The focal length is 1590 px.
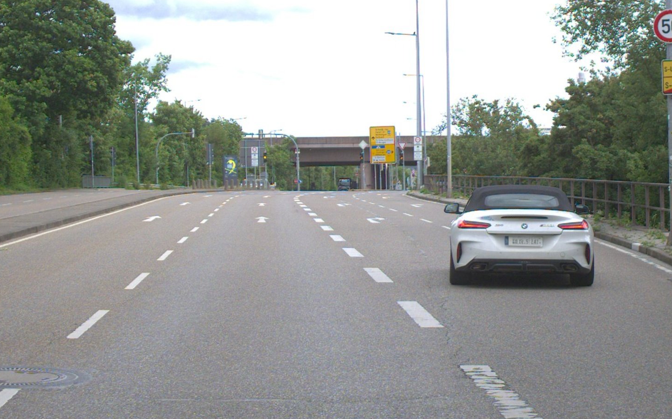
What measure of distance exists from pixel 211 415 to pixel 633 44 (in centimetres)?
3068

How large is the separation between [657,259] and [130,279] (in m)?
9.84

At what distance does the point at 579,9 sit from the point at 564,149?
15.3 m

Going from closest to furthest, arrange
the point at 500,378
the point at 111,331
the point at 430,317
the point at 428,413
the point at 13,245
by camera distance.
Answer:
the point at 428,413
the point at 500,378
the point at 111,331
the point at 430,317
the point at 13,245

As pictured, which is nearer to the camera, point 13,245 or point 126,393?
point 126,393

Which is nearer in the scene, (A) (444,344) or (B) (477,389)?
(B) (477,389)

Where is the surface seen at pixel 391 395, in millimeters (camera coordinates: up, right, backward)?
(-1242, 370, -10649)

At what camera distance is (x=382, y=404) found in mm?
10449

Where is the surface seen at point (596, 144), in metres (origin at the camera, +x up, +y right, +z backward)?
(2.14, 8.65, -52.62)

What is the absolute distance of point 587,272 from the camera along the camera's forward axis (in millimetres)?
19449

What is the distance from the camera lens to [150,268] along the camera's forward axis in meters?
23.5

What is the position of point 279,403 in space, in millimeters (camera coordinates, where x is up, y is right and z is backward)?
(-1256, -366, -10326)

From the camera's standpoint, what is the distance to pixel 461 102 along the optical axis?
73.6 m

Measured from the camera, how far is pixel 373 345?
1366cm

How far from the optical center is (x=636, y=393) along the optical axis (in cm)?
1092

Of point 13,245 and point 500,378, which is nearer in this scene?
point 500,378

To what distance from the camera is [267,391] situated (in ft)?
35.7

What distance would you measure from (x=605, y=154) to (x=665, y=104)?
1826 cm

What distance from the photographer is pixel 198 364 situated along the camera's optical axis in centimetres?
1228

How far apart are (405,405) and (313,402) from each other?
0.60 m

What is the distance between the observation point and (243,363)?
12347mm

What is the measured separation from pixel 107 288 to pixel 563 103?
3656 centimetres

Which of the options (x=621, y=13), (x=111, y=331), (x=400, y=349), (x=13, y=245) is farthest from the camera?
(x=621, y=13)
